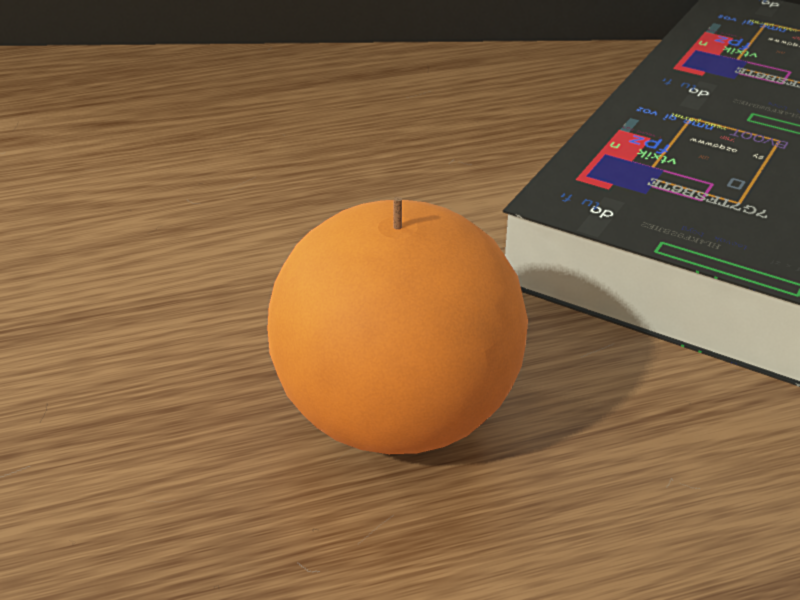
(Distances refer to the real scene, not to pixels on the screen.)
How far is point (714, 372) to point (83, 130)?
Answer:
About 31.6 centimetres.
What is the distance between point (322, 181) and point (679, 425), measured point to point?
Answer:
About 20.2 centimetres.
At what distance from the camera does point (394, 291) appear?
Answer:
About 32.8 centimetres.
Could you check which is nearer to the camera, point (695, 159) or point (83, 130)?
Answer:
Point (695, 159).
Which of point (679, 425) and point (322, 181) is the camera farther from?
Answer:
Point (322, 181).
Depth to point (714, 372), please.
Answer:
About 40.8 centimetres.
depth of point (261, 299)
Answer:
About 44.1 centimetres.
